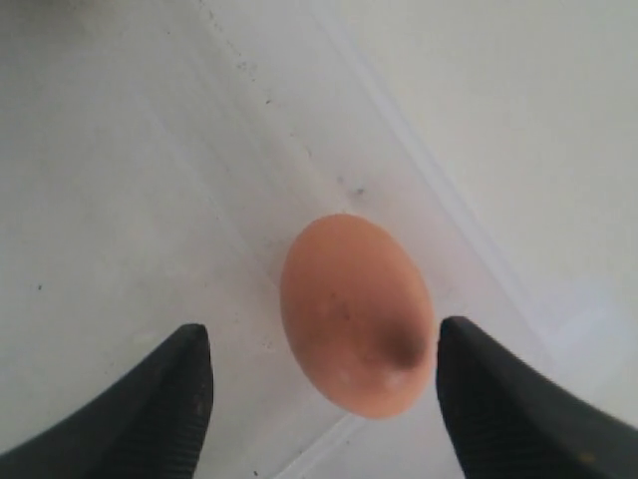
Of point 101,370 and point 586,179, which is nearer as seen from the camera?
point 101,370

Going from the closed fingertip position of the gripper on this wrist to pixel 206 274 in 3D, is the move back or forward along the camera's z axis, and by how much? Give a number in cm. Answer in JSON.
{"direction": "forward", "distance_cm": 4.8}

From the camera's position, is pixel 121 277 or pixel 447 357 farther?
pixel 121 277

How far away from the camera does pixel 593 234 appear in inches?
8.31

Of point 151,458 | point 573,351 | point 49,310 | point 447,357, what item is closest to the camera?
point 151,458

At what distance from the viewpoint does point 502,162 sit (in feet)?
0.670

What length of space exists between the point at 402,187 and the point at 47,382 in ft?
0.452

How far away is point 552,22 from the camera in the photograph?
218mm

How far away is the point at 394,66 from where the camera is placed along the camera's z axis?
19.7 centimetres

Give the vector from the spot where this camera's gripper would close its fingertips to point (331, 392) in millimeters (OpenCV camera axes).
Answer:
(2, 12, 11)

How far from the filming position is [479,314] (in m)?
0.194

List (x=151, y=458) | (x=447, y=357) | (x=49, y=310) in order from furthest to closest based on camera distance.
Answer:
(x=49, y=310), (x=447, y=357), (x=151, y=458)

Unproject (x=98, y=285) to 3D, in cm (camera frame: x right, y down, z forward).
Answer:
(-7.1, 2.1, 16.0)

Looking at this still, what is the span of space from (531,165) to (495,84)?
0.037m

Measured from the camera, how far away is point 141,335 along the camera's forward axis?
0.530 ft

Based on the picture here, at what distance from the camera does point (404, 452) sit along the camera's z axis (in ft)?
0.589

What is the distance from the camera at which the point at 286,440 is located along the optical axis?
16.9cm

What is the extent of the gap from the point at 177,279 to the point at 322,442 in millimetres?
76

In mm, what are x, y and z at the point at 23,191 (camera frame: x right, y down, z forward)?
(-94, -9, 158)

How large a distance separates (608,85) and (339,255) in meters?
0.167

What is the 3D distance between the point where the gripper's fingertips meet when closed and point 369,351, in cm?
1.3

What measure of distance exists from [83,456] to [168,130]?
0.404 feet

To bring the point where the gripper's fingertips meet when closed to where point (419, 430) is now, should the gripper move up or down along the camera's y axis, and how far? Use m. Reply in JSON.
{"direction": "down", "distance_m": 0.043}

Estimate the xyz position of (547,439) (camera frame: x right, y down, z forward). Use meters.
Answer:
(0.032, 0.030, 0.069)

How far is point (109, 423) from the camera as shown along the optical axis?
0.249 feet

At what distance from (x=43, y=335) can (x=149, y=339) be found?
0.103 feet

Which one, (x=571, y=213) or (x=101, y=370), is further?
(x=571, y=213)
